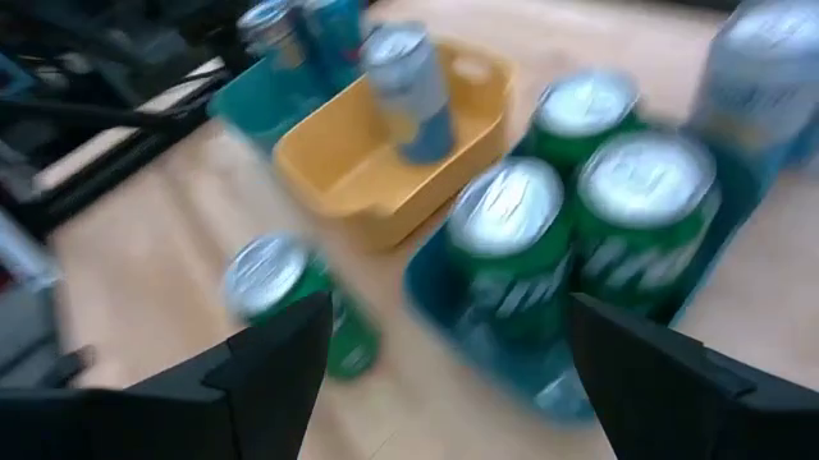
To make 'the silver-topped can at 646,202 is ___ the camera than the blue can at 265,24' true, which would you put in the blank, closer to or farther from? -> closer to
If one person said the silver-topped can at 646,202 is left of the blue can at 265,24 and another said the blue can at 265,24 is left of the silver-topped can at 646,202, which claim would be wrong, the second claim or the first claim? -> the first claim
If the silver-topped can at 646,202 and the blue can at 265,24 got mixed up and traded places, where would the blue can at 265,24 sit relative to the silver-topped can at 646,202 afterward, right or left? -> right
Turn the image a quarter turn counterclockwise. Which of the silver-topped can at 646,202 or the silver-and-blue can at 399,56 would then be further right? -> the silver-topped can
